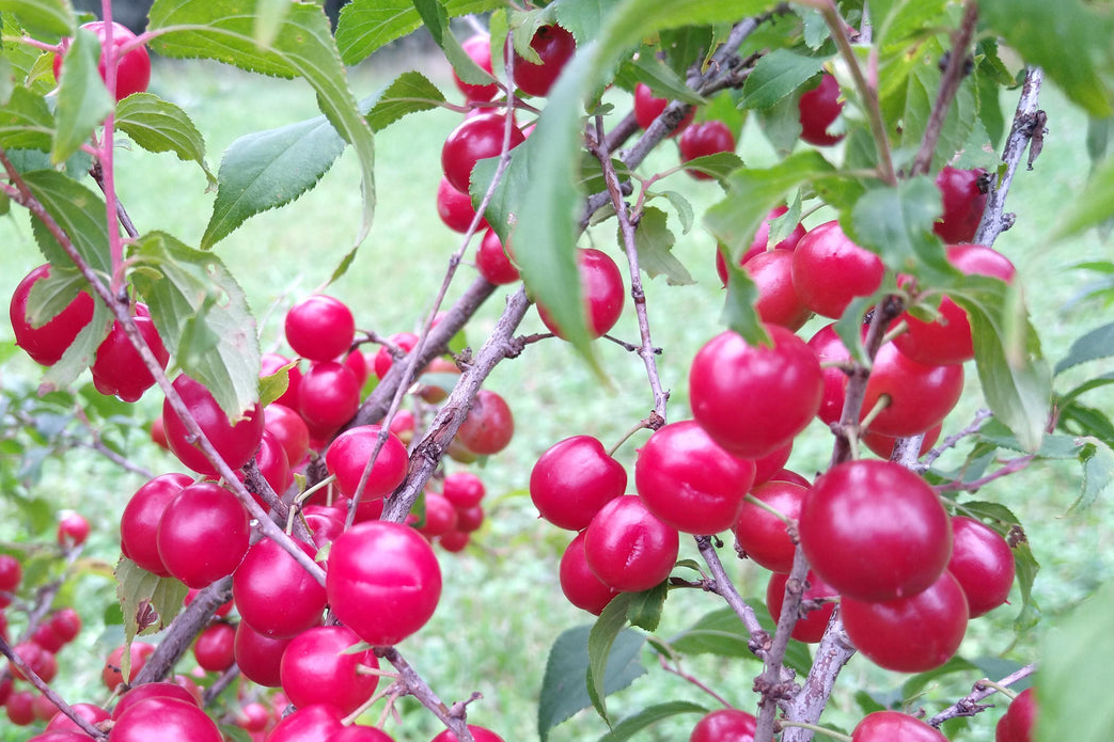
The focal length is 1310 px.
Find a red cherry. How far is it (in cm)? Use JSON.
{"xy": [874, 531], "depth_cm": 16.1}
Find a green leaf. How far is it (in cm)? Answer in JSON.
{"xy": [287, 53], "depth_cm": 20.0}
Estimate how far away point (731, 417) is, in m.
0.17
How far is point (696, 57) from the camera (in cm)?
27.9
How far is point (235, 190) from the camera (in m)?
0.25
